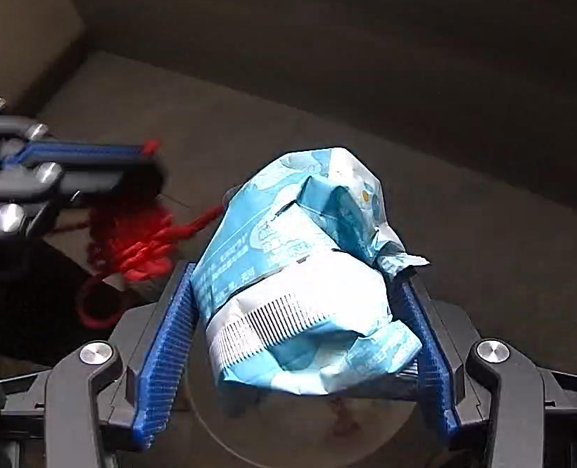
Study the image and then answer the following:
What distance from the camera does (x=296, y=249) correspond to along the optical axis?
0.090 m

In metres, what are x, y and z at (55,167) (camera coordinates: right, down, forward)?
(-0.073, -0.019, 0.122)

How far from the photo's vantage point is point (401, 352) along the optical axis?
80 mm

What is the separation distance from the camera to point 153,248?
15.3cm

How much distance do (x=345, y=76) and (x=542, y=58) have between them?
34.0 centimetres

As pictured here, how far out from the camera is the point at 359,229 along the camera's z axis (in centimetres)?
10.2

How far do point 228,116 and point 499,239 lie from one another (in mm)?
590

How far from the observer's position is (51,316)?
387 millimetres

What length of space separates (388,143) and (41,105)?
0.887 m

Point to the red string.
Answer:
(136,242)

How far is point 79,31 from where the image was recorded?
3.269 ft

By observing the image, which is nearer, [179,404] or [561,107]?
[561,107]

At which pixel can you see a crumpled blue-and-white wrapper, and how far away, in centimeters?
[302, 284], 8.5 centimeters

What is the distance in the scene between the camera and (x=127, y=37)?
0.934 m

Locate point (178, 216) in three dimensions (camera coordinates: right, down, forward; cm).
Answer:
(-20.5, -2.9, 79.5)

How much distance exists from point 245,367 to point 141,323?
25mm

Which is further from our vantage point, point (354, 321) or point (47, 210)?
point (47, 210)

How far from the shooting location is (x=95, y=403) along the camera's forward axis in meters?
0.068

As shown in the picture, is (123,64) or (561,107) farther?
(123,64)
